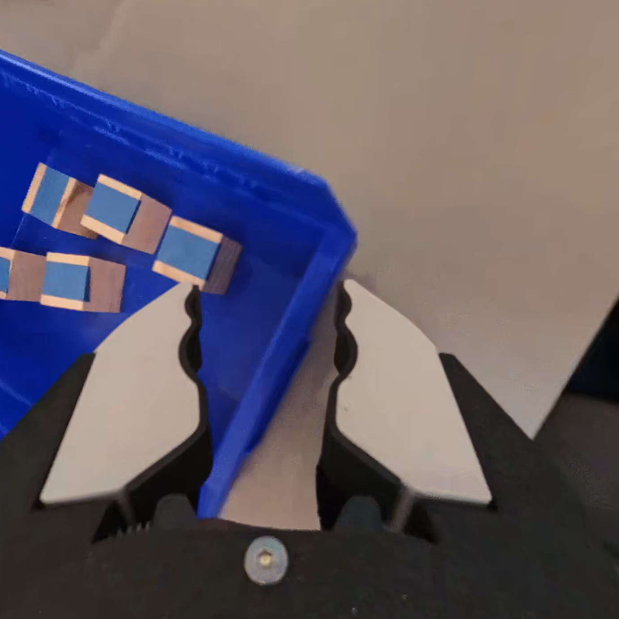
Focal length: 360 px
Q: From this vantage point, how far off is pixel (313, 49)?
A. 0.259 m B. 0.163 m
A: A
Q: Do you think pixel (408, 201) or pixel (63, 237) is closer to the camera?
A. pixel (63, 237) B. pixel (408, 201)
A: B
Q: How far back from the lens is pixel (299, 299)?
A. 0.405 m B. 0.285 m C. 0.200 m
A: C
